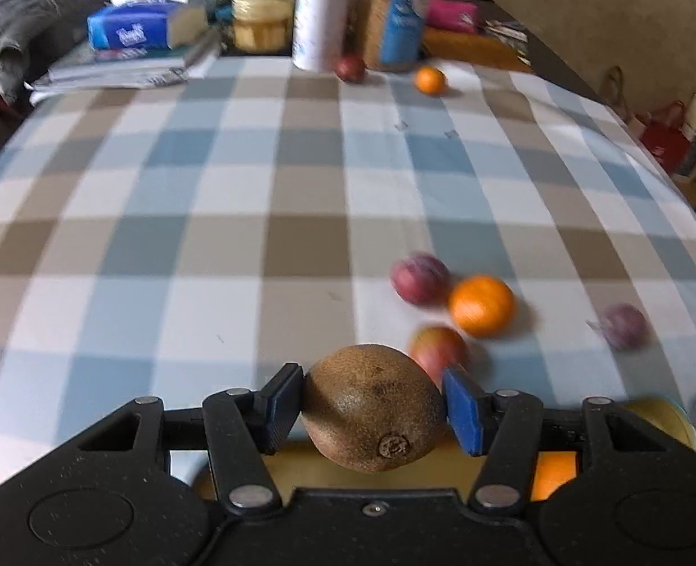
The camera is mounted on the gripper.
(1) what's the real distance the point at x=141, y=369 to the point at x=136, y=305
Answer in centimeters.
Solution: 4.9 cm
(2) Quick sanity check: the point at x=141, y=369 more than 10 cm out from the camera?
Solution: yes
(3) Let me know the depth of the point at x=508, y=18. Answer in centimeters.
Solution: The camera is 83.3 cm from the point at x=508, y=18.
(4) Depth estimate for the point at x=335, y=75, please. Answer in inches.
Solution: Close to 18.9 in.
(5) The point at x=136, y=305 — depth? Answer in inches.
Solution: Maybe 10.1 in.
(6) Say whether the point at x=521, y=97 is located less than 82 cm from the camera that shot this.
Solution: yes
